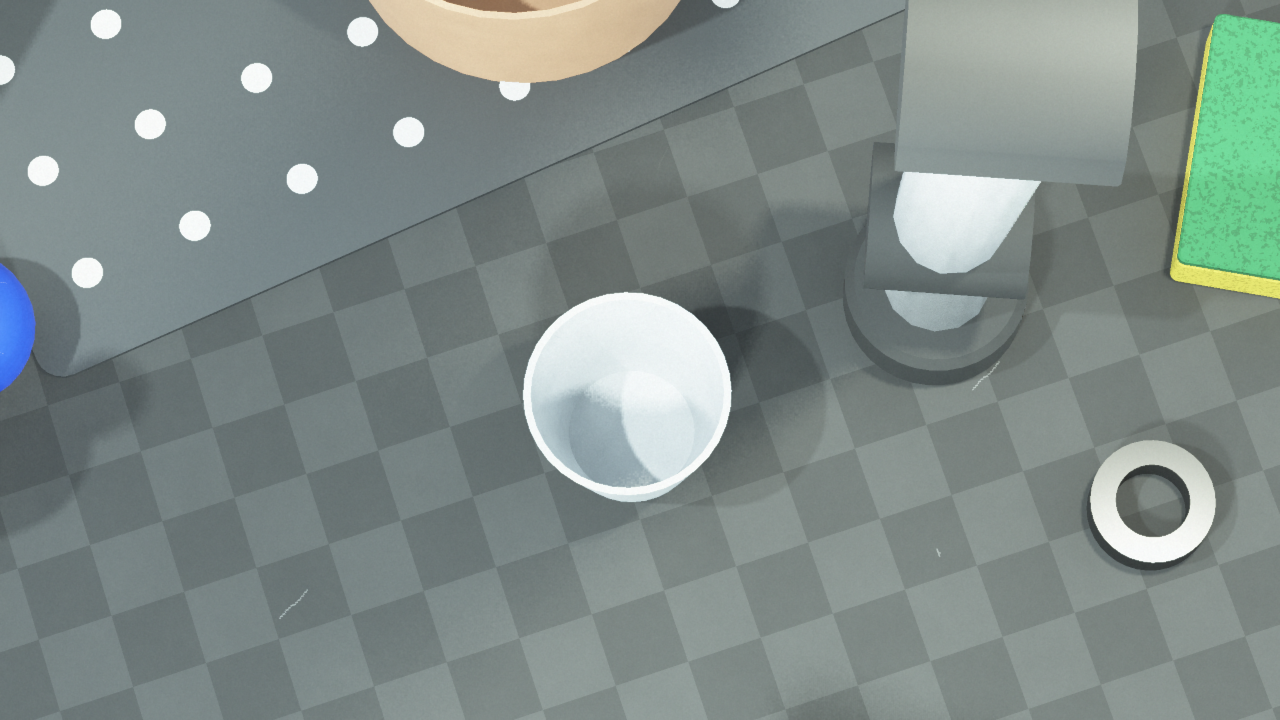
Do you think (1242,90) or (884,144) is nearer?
(884,144)

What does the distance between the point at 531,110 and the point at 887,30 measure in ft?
0.535

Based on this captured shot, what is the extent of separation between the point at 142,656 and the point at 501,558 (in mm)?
160

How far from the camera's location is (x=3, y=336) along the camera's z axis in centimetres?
166.0

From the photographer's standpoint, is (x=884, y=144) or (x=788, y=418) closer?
(x=884, y=144)

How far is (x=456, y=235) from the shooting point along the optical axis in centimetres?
172.5

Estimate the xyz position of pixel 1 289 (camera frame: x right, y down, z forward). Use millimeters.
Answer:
(-272, -30, 1664)

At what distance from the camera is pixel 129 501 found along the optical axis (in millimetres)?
1700

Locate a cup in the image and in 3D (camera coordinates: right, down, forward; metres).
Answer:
(627, 395), at (-0.005, 0.015, 1.702)

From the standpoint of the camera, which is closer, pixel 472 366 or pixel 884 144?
pixel 884 144

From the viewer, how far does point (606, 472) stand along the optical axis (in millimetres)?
1694

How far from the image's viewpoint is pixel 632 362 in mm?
1696

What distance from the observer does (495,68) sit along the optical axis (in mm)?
1719

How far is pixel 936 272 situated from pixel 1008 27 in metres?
0.463

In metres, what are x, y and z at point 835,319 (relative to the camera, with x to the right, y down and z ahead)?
(0.086, -0.018, 1.712)

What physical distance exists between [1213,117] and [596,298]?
285mm

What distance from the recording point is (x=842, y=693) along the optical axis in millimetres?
1672

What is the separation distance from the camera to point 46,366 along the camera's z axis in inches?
67.40
